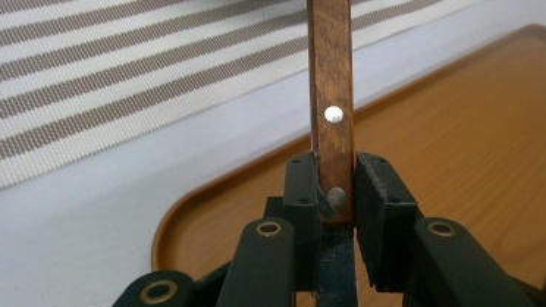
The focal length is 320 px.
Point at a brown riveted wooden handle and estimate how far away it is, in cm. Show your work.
Pixel: (335, 81)
Edges: (312, 112), (353, 111)
Apparent span = sqrt((353 - 312)**2 + (112 - 111)**2) = 41 px
Physical span ~ 1.3 cm
Distance = focal length * physical span / apparent span = 320 * 1.3 / 41 = 10.1 cm
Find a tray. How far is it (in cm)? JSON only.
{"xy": [490, 134], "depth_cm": 23.5}
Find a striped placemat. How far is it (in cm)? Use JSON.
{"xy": [110, 68], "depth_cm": 18.6}
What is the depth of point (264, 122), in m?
0.198
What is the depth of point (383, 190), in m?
0.079
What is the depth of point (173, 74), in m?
0.195
